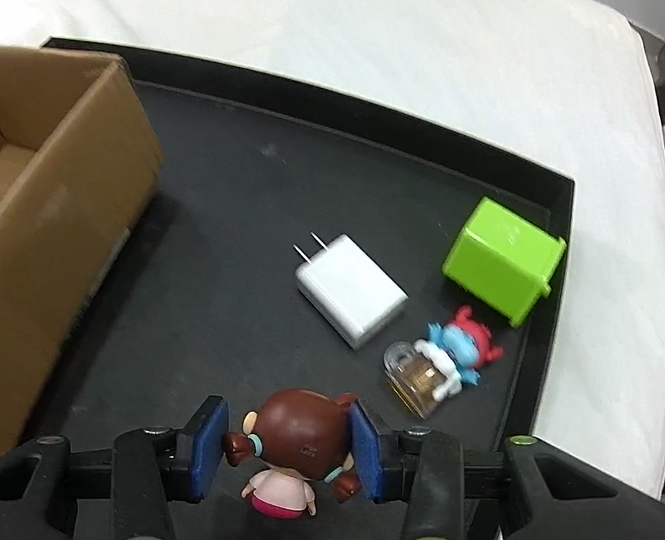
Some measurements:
The camera's distance to point 279,194 comes out to 30.0 cm.
The photo places point 410,460 at a depth of 9.7 cm.
Point 614,425 is more remote from the camera than point 565,466 by 16.1 cm.
The camera is separated from point 281,208 by 29.5 cm.
